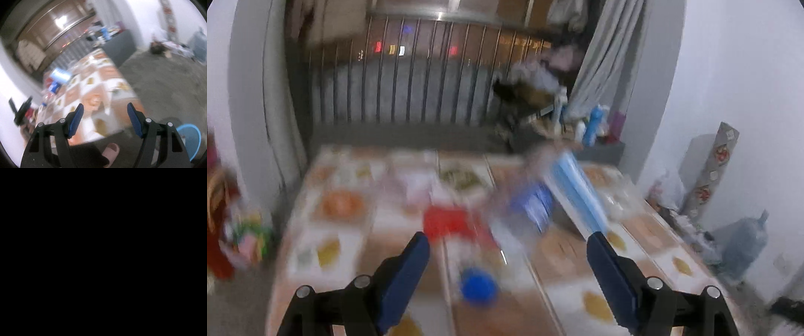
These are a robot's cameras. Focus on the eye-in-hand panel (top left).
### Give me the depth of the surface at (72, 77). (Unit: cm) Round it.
about 39cm

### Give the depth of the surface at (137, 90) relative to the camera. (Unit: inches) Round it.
about 24in

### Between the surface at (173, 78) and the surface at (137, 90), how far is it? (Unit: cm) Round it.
about 34cm

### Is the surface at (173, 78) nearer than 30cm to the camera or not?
no

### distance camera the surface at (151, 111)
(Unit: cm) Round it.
about 44cm

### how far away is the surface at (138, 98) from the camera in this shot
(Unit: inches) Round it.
about 22in

